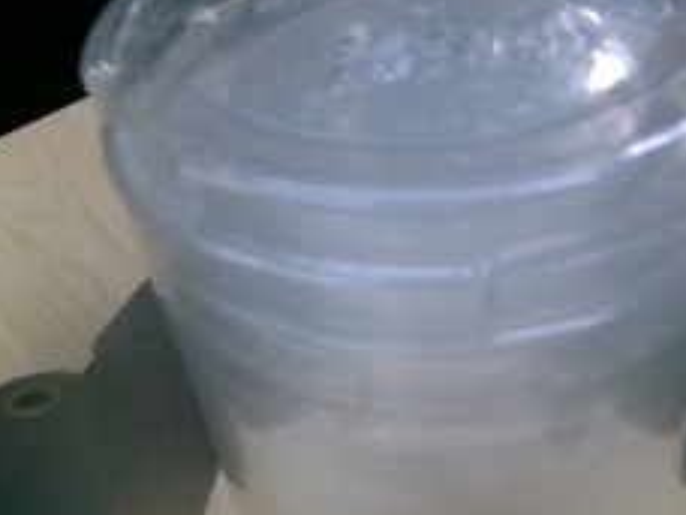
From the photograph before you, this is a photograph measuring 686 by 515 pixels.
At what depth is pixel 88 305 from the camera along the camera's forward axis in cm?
30.3

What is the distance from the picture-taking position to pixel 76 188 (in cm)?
37.1

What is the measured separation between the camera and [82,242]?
33.6 cm

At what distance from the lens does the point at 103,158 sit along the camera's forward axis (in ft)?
1.25

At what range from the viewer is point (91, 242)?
1.097 feet

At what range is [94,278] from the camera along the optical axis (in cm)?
31.4

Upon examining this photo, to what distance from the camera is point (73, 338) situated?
28.9 centimetres

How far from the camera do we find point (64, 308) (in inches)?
11.93

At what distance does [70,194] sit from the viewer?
368 millimetres

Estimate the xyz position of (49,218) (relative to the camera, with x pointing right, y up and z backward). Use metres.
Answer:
(-0.155, 0.021, -0.356)
